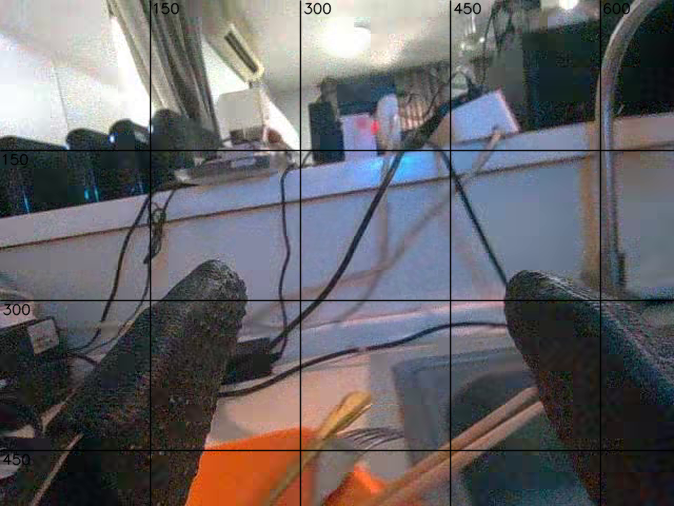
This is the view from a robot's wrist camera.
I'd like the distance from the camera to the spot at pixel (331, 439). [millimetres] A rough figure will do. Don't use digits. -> two hundred forty-four millimetres
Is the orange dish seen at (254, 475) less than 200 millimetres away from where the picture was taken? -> no
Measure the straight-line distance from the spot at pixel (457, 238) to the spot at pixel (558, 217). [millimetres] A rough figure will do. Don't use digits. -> one hundred twenty-three millimetres
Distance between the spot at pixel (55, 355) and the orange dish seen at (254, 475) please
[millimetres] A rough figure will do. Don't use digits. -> four hundred thirty millimetres
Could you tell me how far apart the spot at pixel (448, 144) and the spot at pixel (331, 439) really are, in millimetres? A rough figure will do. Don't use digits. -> three hundred seventy-six millimetres
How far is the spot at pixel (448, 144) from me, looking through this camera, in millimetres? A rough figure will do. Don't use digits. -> five hundred five millimetres
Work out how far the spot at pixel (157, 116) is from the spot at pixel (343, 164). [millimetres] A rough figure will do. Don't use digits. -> two hundred seventy-two millimetres
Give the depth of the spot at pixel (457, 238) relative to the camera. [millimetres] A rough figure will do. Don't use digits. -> five hundred twenty-four millimetres
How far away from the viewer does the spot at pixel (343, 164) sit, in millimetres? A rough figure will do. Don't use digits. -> five hundred sixteen millimetres
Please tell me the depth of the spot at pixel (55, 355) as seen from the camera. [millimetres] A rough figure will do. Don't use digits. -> five hundred forty millimetres
